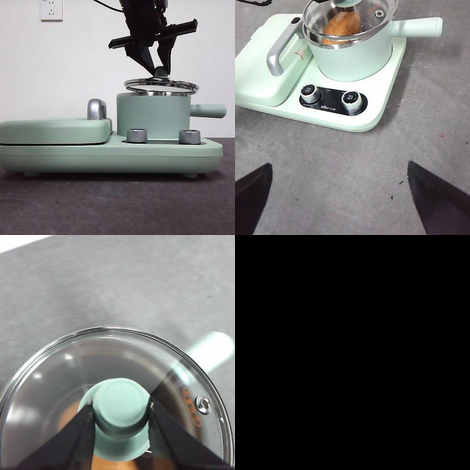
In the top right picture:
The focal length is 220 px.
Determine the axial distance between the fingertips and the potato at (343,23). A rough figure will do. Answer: Close to 30 cm.
